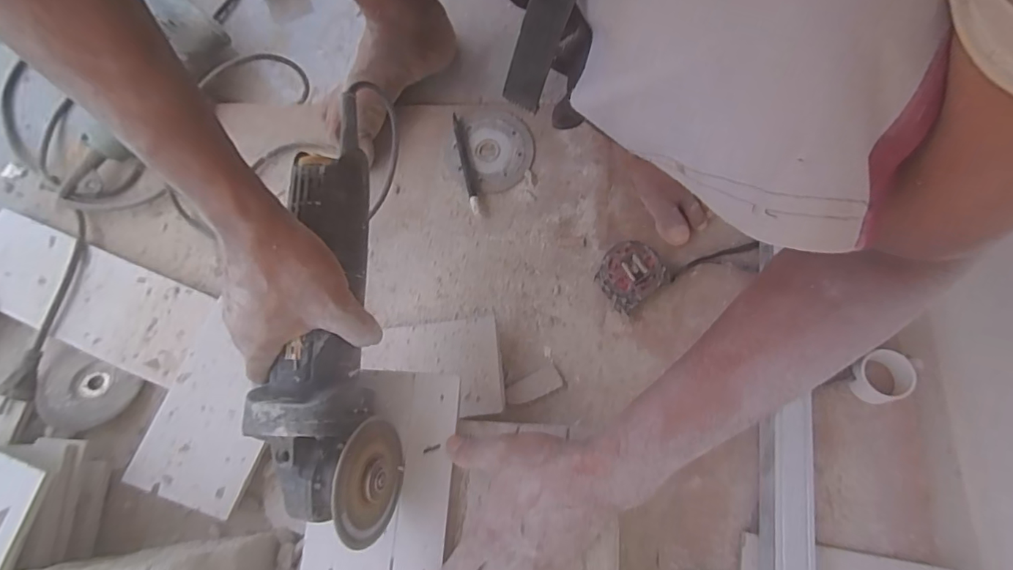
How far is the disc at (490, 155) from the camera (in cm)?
56.3
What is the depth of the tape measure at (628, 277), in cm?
50.3
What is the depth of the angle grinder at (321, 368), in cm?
35.7
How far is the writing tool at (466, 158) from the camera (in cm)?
55.0
